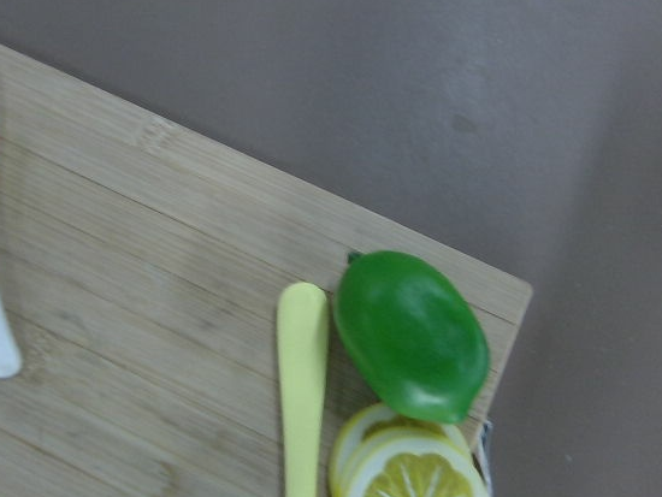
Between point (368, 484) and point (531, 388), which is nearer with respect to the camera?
point (368, 484)

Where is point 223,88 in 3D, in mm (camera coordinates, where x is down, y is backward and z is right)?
(-81, -278, -55)

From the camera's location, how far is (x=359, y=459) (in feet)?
0.75

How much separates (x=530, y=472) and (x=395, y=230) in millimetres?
126

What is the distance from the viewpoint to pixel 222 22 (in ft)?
0.93

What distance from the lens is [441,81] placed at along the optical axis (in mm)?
285

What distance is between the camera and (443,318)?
0.21m

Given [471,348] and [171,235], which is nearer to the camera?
[471,348]

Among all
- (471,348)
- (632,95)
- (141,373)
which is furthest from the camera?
(632,95)

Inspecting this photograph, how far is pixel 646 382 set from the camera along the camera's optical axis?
267mm

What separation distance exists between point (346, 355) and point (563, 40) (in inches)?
7.87

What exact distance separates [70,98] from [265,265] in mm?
124

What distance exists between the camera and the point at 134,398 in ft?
0.80

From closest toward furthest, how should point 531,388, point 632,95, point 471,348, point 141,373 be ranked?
point 471,348 < point 141,373 < point 531,388 < point 632,95

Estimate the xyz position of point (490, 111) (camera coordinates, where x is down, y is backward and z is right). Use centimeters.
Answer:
(-7.0, -28.4, 8.1)

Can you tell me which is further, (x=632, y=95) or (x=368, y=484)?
(x=632, y=95)

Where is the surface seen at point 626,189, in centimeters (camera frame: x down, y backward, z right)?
(-3.0, -28.1, 14.8)

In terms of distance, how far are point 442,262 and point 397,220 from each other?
31mm

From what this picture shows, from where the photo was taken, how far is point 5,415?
0.784ft

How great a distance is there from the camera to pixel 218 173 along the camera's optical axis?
259 millimetres

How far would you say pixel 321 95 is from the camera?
11.03 inches

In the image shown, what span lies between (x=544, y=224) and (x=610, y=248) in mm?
34

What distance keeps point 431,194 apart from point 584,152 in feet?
0.27
